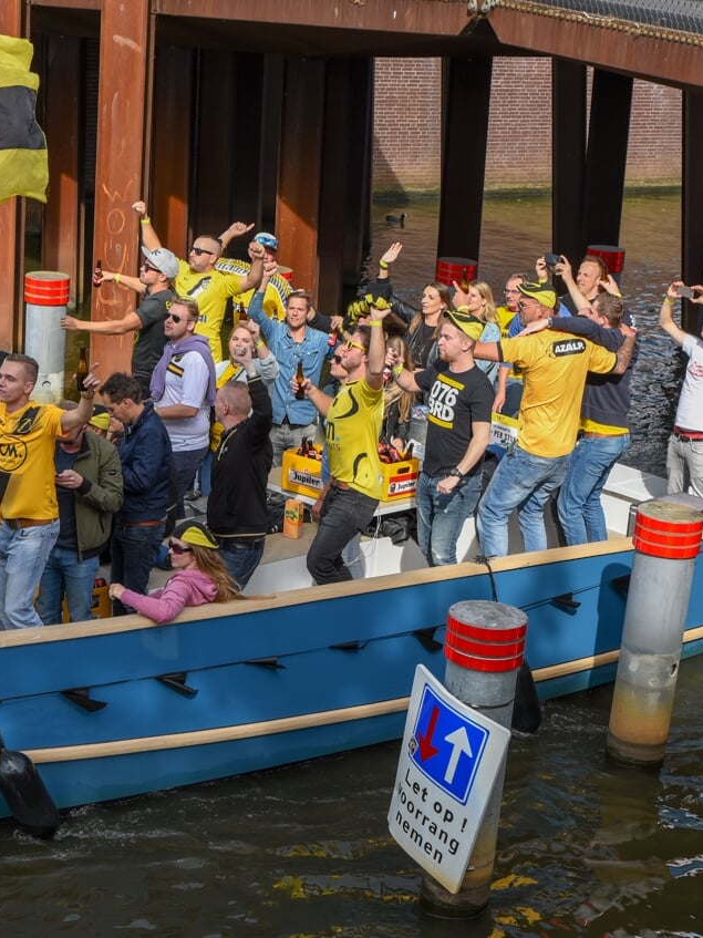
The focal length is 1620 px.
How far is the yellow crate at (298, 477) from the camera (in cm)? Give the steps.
Opposite edges: (296, 449), (296, 495)
True size ≈ 29.4 cm
Size in pixels = 495 - 449 = 46 px
Distance = focal length × true size / size in pixels = 1620 × 29.4 / 46 = 1035.4 cm
